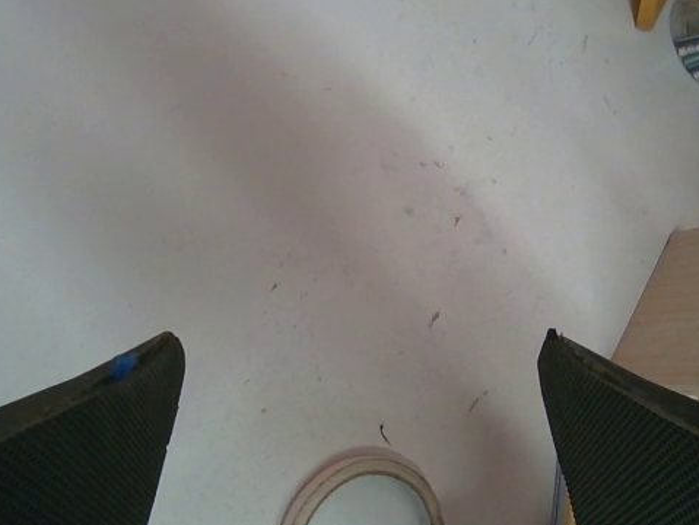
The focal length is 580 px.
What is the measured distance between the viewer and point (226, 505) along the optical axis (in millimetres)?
259

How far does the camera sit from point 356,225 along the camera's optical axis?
0.313 m

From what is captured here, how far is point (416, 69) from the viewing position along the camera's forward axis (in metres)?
0.349

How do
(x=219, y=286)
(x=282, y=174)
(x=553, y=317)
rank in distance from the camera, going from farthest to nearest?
(x=553, y=317) > (x=282, y=174) > (x=219, y=286)

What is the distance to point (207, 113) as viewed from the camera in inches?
11.21

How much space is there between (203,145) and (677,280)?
1.096ft

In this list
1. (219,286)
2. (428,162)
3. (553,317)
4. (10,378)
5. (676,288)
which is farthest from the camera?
(676,288)

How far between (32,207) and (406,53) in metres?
0.222

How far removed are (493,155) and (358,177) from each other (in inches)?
4.06

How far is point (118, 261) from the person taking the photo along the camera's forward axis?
25.5 centimetres

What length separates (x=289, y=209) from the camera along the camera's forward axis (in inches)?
11.67

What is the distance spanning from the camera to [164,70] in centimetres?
27.8

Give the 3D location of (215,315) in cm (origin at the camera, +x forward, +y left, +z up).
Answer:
(27.1, 6.3, -2.5)

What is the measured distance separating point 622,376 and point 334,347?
0.196 metres

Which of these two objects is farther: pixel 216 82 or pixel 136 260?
pixel 216 82

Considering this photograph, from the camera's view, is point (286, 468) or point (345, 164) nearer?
point (286, 468)

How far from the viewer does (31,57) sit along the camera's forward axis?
0.252m

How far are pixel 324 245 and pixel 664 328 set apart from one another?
0.792ft

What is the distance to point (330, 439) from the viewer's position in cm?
28.7

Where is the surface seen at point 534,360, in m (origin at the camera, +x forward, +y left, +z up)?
(0.357, -0.117, -0.062)

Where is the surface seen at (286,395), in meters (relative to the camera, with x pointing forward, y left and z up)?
(0.280, 0.031, -0.065)

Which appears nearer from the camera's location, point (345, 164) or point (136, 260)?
point (136, 260)

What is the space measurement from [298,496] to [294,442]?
0.026 meters
